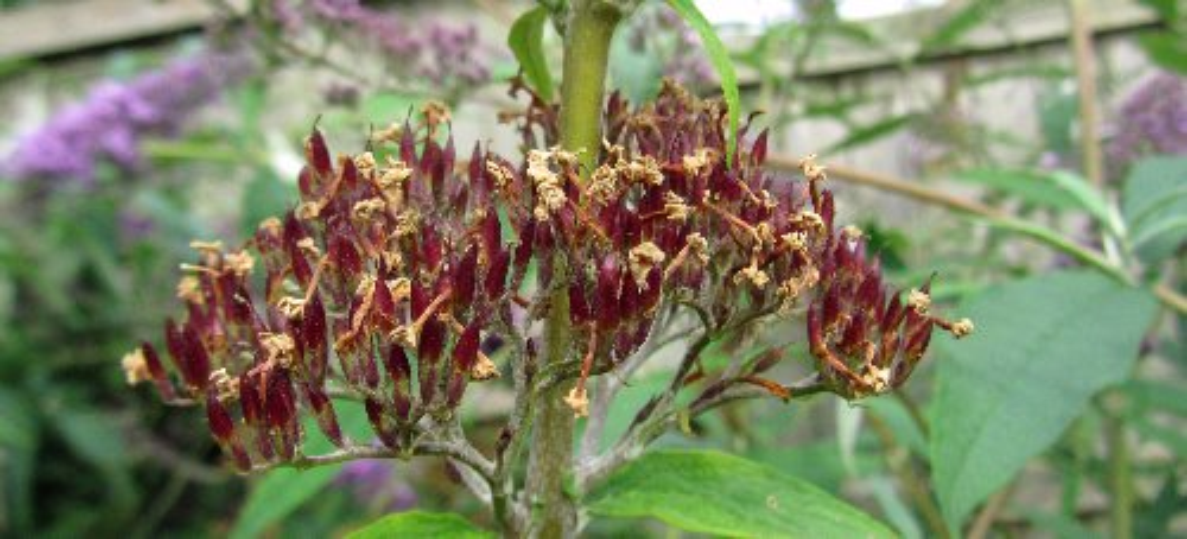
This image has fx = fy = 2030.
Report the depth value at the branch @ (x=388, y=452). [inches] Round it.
9 inches.
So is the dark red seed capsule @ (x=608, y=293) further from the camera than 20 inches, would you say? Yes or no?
No.
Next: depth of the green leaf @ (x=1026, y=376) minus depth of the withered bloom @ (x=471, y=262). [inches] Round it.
2 inches.
